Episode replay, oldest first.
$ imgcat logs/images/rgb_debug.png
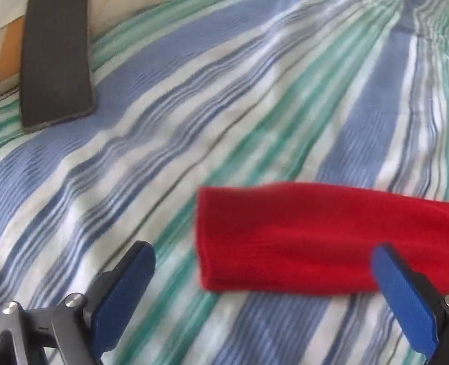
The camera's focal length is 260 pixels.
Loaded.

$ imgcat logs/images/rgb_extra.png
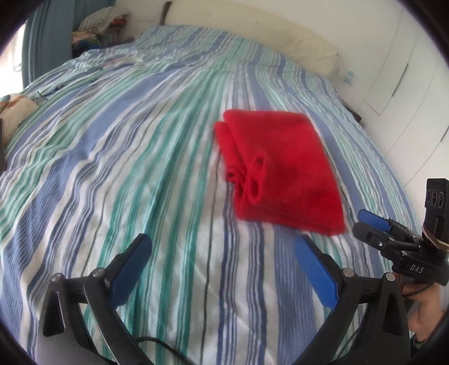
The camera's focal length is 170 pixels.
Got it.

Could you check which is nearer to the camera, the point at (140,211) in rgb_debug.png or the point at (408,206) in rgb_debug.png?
point at (140,211) in rgb_debug.png
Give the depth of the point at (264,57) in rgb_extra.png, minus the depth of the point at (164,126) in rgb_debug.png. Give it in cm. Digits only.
79.7
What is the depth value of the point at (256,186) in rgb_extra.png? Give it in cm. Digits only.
19.9
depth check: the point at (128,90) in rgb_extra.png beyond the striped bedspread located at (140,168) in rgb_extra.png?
Yes.
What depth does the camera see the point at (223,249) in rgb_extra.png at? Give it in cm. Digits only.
16.1
